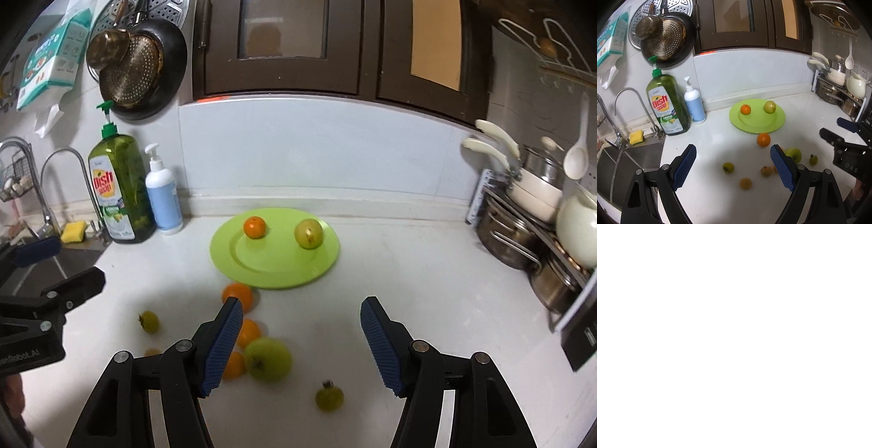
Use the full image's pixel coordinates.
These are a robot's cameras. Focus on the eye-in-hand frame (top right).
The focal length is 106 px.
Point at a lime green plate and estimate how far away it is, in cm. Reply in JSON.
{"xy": [757, 126], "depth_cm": 36.2}
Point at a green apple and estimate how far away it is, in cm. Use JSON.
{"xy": [794, 154], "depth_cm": 21.6}
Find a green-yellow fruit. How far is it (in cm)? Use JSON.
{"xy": [769, 107], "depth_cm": 39.2}
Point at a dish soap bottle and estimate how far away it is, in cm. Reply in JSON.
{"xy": [669, 105], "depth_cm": 29.0}
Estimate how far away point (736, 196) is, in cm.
19.2
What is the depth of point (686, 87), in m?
0.327
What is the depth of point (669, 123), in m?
0.322
